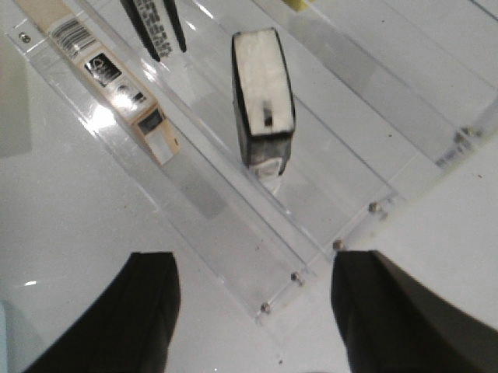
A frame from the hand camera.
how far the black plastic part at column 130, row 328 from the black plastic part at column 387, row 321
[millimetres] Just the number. 55
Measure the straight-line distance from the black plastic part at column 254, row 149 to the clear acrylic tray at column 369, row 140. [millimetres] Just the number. 182
